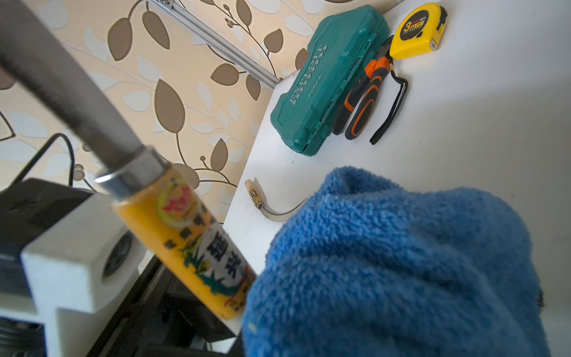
What distance lies between the yellow tape measure and the tips of the gripper, in mm?
303 mm
Estimate how far the teal plastic case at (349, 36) sits to the left or right of the gripper tips. Report lengths in mm.
right: 89 mm
How far into the scene is the teal plastic case, counting from the camera, in mm?
310 mm
From the gripper's perspective, how far above or below its aim is the teal plastic case, in mm?
up: 128 mm
